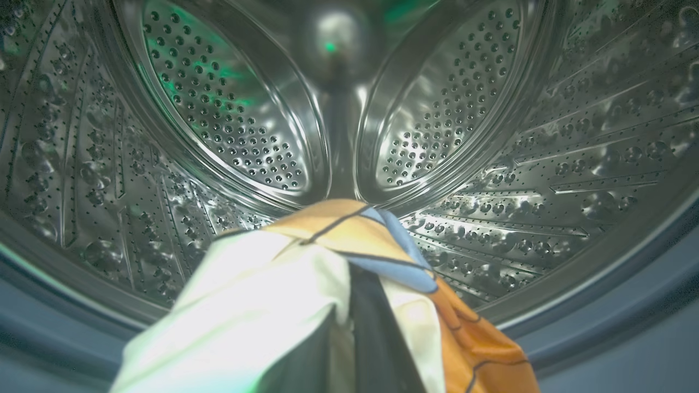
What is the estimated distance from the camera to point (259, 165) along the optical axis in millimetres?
410

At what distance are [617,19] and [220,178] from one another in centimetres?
49.8

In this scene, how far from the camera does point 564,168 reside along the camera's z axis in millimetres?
283

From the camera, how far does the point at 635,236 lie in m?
0.13

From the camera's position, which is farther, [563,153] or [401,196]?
[401,196]

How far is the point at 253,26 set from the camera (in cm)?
30.0

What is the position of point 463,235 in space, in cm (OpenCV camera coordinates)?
(15.2, 6.2, 35.1)

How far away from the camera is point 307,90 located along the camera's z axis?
33.7 centimetres

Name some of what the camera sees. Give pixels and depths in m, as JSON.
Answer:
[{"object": "steel drum", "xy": [218, 126], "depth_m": 0.370}]

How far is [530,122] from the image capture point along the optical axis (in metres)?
0.33

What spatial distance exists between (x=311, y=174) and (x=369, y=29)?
8.35 inches

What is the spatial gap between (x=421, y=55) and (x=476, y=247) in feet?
0.80

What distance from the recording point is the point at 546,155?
1.006ft

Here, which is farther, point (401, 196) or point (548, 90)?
point (401, 196)

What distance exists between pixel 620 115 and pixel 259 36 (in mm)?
385

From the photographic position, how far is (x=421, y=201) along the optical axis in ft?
1.39

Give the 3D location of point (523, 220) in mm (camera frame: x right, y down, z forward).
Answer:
(201, 37, 302)
